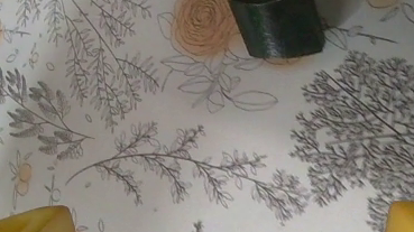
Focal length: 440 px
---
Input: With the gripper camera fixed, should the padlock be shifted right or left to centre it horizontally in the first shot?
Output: Left
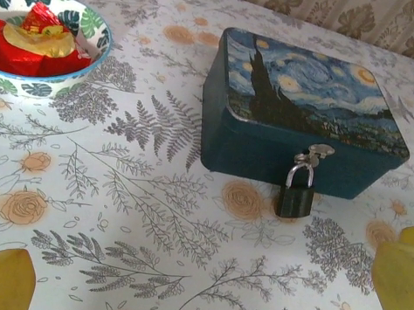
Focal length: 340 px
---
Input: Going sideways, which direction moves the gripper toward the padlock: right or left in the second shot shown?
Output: Right
